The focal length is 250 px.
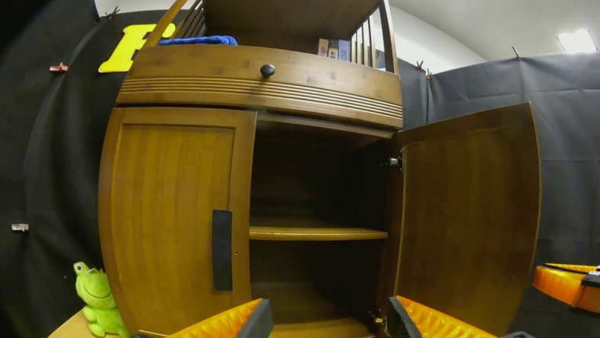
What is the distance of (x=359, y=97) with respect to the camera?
444 mm

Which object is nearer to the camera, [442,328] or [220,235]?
[442,328]

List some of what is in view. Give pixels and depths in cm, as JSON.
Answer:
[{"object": "shoe cabinet", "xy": [260, 84], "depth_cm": 41.0}]

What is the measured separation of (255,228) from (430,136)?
0.36 metres

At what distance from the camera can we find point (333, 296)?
66.6 centimetres

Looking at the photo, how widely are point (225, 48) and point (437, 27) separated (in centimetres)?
228.8

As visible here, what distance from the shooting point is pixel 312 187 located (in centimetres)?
81.3

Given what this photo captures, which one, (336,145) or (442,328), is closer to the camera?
(442,328)

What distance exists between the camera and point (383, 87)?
46.0 cm

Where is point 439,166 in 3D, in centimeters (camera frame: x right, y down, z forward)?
(23.1, -0.9, 36.0)

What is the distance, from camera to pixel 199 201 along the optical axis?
37.0 cm

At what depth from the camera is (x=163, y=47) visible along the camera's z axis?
382 mm

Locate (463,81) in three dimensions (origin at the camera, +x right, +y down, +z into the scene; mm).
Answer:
(869, -569, 1036)

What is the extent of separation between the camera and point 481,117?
28.0 centimetres

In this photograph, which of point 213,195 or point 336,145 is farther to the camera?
point 336,145

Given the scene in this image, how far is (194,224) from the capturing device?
0.36 m

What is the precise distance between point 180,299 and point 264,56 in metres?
0.53

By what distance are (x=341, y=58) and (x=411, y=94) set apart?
0.69m
